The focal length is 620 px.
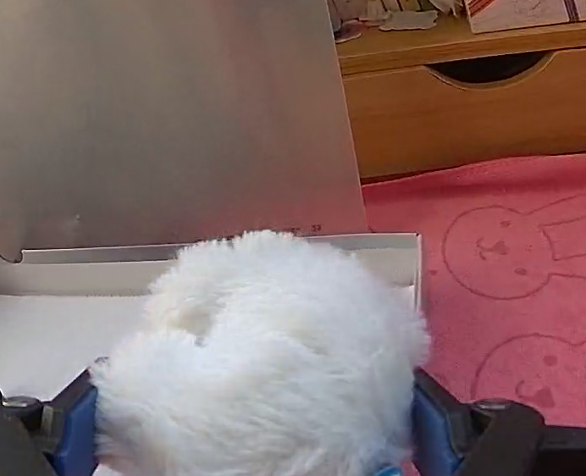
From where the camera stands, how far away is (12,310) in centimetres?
38.1

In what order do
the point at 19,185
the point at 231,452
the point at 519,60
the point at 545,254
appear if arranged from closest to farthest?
the point at 231,452
the point at 545,254
the point at 519,60
the point at 19,185

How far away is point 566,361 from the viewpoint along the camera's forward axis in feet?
0.855

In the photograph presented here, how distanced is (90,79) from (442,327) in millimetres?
253

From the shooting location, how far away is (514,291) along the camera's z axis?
0.303 m

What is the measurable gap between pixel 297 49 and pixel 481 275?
155mm

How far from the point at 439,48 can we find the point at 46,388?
0.292 meters

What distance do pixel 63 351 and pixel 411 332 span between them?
0.267m

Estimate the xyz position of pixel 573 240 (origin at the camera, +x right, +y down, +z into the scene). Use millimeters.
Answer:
(153, 2, 320)

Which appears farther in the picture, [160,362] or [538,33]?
[538,33]

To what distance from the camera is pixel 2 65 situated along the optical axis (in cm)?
37.5

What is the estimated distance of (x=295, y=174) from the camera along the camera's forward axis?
0.359 meters

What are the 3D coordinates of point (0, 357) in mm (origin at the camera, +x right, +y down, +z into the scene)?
(-174, 73, 344)

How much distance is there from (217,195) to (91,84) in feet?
0.345

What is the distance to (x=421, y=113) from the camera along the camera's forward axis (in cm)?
36.9

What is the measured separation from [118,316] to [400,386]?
0.267 metres

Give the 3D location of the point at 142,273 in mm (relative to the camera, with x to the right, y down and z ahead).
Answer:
(-86, 20, 356)

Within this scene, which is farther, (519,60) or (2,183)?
(2,183)

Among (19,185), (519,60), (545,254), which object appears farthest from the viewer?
(19,185)

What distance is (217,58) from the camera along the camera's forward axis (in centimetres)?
34.6

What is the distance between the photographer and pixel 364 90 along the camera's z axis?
36.7cm

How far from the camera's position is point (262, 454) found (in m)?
0.102

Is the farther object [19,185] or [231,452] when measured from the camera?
[19,185]
